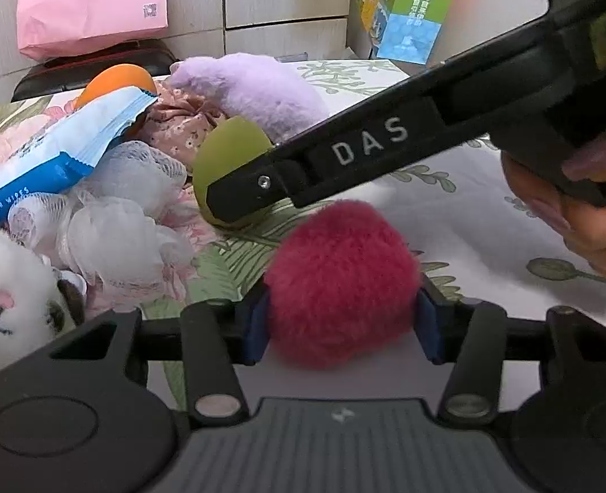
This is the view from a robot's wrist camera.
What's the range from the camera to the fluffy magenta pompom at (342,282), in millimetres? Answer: 121
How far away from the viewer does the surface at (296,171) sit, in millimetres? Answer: 112
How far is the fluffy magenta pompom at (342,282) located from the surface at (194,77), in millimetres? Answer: 132
